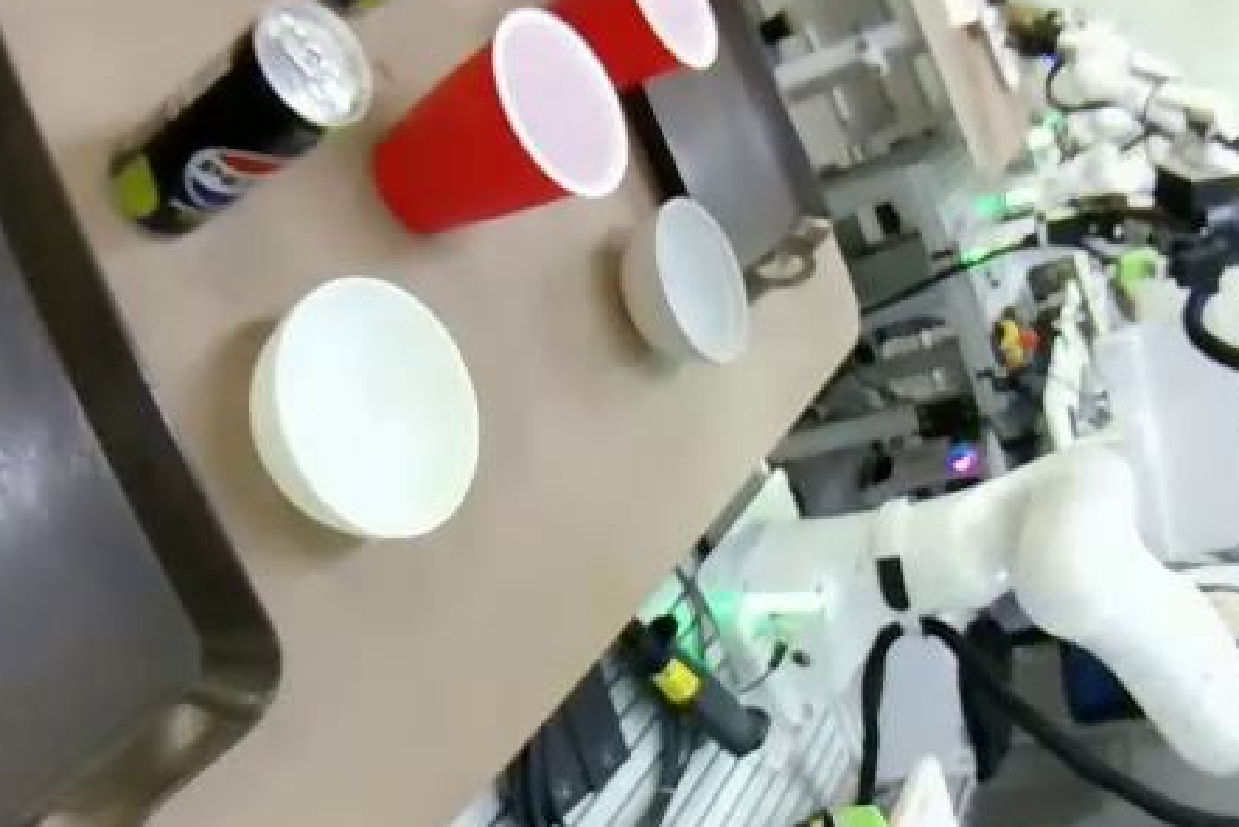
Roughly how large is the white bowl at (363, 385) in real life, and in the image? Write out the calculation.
True span ≈ 11.8 cm
Edges: (364, 278), (364, 536)
Span in the image = 536 - 278 = 258 px
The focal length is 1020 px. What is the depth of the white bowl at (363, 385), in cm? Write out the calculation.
Distance from the camera = focal length × true span / span in the image = 1020 × 11.8 / 258 = 46.7 cm
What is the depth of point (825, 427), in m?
2.197
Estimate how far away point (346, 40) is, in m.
0.360
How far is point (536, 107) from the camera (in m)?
0.479
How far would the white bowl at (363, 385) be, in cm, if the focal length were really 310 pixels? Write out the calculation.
Distance from the camera = focal length × true span / span in the image = 310 × 11.8 / 258 = 14.2 cm
